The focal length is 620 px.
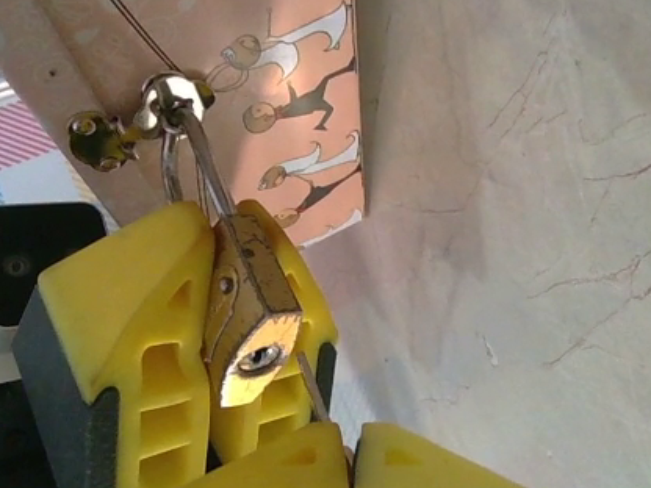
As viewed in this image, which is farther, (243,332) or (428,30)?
(428,30)

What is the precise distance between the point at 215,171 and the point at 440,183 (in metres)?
0.079

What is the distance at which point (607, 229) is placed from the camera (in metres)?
0.124

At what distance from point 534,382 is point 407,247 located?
0.073m

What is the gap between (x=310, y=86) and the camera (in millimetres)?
175

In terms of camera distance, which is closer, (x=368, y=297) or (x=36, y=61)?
(x=36, y=61)

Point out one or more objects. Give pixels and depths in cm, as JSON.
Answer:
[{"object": "clasp", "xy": [168, 99], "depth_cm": 14.7}, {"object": "brass padlock", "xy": [251, 310], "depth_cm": 11.2}, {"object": "keyhole", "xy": [257, 357], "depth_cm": 11.8}]

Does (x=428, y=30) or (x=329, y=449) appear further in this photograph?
(x=428, y=30)

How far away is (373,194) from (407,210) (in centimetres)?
2.9

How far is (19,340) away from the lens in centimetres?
14.4

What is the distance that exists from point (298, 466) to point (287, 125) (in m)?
0.122

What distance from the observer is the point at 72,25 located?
0.127 m

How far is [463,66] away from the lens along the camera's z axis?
0.485ft

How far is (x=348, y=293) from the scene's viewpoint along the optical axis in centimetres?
35.4

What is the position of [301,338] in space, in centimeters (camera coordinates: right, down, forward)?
(-0.5, 2.2, 14.1)

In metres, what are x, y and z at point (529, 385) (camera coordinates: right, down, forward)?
(0.062, 0.043, 0.187)

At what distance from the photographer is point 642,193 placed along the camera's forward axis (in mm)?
110

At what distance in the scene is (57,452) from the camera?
0.128m
